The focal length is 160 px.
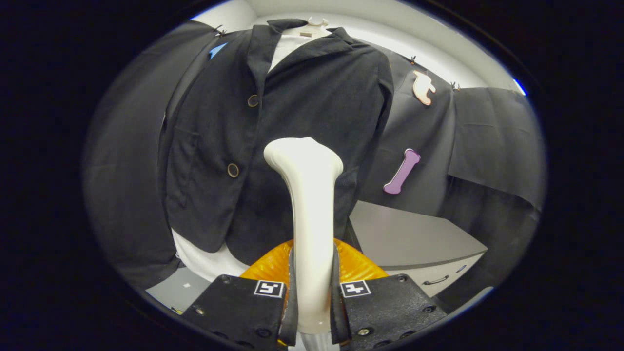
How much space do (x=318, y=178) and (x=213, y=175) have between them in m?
0.18

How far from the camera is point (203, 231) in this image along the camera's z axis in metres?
0.22

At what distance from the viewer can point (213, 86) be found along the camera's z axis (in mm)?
184

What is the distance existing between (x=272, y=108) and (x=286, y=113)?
0.92 inches

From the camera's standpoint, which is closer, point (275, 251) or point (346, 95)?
point (275, 251)

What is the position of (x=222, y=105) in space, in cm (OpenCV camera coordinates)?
(-15.0, -14.1, 19.6)

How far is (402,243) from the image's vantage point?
279mm

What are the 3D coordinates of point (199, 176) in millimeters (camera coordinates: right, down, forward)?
(-189, -11, 209)

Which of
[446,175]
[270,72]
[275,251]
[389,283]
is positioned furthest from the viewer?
[446,175]

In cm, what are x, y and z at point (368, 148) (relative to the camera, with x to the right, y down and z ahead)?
(8.7, -6.3, 25.0)

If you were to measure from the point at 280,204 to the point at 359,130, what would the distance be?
0.580 feet

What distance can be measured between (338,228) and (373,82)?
1.020 ft

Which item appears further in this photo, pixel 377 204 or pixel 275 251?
pixel 377 204

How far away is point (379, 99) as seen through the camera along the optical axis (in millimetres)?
231

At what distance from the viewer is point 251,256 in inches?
9.56

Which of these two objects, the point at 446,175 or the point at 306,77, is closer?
the point at 306,77

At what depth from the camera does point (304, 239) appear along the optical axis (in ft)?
0.38

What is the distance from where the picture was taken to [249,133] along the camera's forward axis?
0.676 ft

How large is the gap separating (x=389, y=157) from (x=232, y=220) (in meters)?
0.74

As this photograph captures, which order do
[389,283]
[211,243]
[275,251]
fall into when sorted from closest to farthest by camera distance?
[389,283] → [275,251] → [211,243]

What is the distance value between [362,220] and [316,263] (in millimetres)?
273

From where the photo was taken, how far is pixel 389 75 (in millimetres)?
232

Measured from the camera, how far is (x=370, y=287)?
61mm
